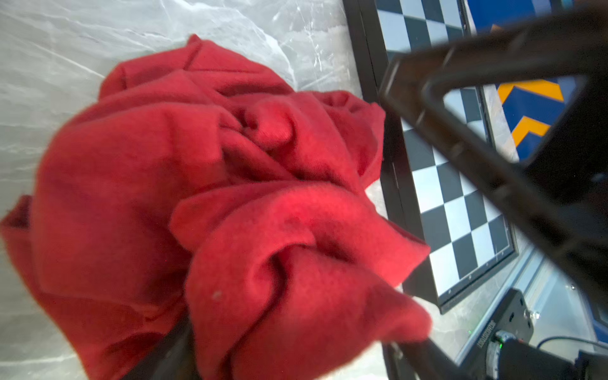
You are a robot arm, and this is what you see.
depth order the surface at (84, 39) vs the surface at (304, 66) - farther	The surface at (304, 66)
Euclidean distance the surface at (264, 58) to the surface at (304, 66)	1.5 inches
the surface at (264, 58) camera distance	7.3 inches
